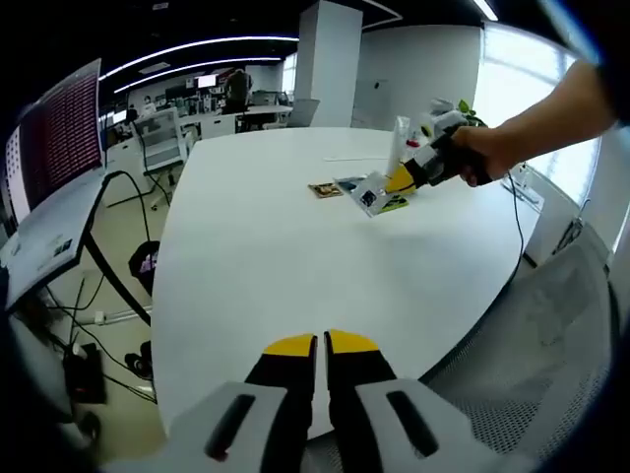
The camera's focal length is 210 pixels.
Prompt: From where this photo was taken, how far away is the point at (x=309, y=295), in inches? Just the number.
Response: 9.7

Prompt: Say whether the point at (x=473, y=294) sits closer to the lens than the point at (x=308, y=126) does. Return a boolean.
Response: True

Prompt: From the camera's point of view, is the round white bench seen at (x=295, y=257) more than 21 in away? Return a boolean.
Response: False

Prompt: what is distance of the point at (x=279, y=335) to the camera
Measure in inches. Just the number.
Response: 7.9

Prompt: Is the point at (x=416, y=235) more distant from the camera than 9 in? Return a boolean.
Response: True

